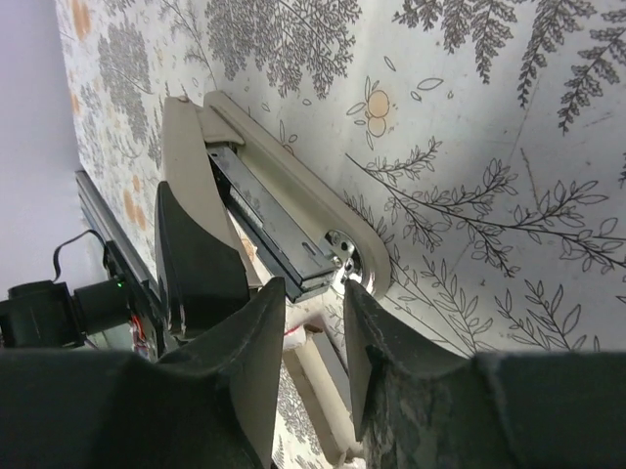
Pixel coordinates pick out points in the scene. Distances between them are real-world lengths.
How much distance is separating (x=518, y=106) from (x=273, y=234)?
0.095 meters

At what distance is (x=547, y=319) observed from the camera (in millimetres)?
110

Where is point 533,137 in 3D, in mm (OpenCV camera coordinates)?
(58, -27, 102)

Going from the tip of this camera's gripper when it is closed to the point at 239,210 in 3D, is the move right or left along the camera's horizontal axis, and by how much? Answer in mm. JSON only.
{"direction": "left", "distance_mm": 33}

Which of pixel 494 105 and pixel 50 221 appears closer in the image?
pixel 494 105

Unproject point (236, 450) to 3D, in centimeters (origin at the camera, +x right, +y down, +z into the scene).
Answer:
(-1.5, 3.9, 7.1)

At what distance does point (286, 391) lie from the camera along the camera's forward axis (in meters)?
0.246

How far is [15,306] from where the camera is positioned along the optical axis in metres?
0.407

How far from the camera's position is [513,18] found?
99 mm

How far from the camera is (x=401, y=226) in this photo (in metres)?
0.143

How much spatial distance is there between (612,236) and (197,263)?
4.64 inches

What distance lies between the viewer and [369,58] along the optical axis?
137mm

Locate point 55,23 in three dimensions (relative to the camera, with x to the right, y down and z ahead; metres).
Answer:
(-0.379, -0.312, 0.549)

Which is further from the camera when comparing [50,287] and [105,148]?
[105,148]

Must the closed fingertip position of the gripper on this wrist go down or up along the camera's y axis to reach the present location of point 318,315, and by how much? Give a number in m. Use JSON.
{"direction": "down", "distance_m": 0.021}

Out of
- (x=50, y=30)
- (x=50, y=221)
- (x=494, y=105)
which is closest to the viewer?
(x=494, y=105)

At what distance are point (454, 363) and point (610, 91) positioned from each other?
74mm

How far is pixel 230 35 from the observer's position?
0.660 feet

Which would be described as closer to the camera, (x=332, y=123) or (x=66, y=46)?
(x=332, y=123)

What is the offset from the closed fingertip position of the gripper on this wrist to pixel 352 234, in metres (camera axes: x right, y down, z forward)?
(0.015, -0.020, 0.005)

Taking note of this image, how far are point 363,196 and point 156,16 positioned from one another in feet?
0.729

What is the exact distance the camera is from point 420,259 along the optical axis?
140 mm

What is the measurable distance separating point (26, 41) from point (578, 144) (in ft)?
2.315

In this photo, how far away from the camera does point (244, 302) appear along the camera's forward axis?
0.122 meters

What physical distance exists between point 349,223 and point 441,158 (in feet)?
0.152

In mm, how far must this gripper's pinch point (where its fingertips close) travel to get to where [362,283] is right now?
20

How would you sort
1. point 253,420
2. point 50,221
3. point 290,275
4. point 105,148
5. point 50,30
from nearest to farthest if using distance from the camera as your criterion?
point 253,420
point 290,275
point 105,148
point 50,30
point 50,221
